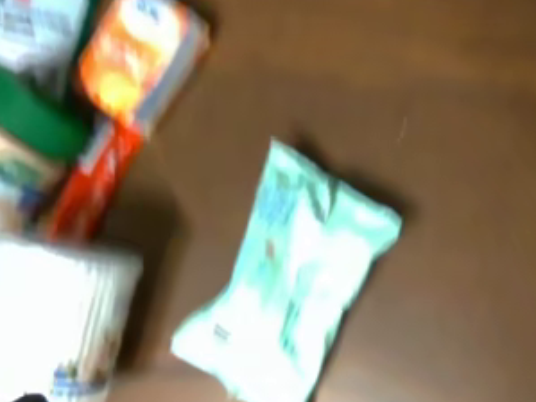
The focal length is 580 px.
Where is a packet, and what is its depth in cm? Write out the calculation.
Location: (259, 338)
Endpoints: (231, 394), (339, 181)
Size in pixels = sqrt((339 - 231)^2 + (394 - 181)^2) = 239 px
Real size: about 13.4 cm
Depth = focal length * real size / size in pixels = 580 * 13.4 / 239 = 32.5 cm
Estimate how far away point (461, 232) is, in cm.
31.4
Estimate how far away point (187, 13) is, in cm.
33.8
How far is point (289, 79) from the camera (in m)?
0.346
